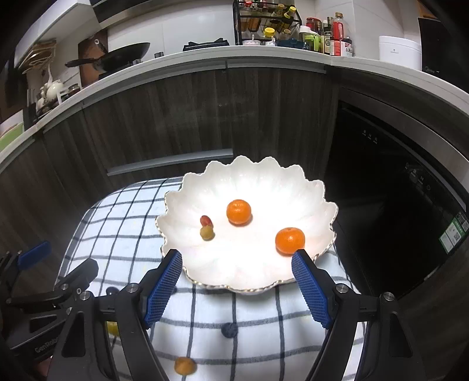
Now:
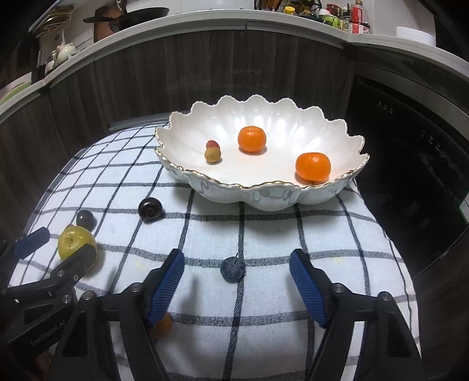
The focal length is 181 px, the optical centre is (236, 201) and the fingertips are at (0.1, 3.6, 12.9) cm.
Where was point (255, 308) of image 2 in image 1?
[246, 353]
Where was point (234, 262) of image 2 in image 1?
[230, 325]
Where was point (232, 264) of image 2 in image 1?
[229, 327]
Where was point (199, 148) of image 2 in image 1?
[194, 223]
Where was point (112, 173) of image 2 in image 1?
[123, 246]
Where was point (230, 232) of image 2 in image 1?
[226, 303]
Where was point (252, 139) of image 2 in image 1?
[238, 214]
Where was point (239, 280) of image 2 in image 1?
[234, 336]
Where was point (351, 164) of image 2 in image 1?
[323, 236]
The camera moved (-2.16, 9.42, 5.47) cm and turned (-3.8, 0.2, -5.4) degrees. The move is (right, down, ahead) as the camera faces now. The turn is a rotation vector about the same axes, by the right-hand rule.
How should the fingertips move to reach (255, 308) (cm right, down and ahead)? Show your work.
Same point in image 1: (246, 353)
Lens distortion: too large to triangulate
Depth by eye ≈ 12.5 cm
Right of the camera ≈ 1.4 cm
Down from the camera ≈ 8.4 cm
From the fingertips = (right, down, depth) − fingertips = (1.4, 8.4, 12.5) − (0.1, 3.6, 12.9) = (1.3, 4.8, -0.4) cm
Between the fingers? no
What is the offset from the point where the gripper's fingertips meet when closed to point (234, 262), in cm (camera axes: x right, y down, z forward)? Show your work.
Same point in image 1: (230, 325)
Lens distortion: too large to triangulate
Depth by eye ≈ 14.5 cm
Right of the camera = (x − centre x) × depth / focal length = (234 − 236) × 14.5 / 181 = -0.2 cm
Down from the camera = (y − centre y) × depth / focal length = (262 − 201) × 14.5 / 181 = 4.9 cm
From the fingertips = (right, down, depth) − fingertips = (-0.2, 4.9, 14.5) − (0.1, 3.6, 12.9) = (-0.3, 1.3, 1.6) cm
Between the fingers? maybe
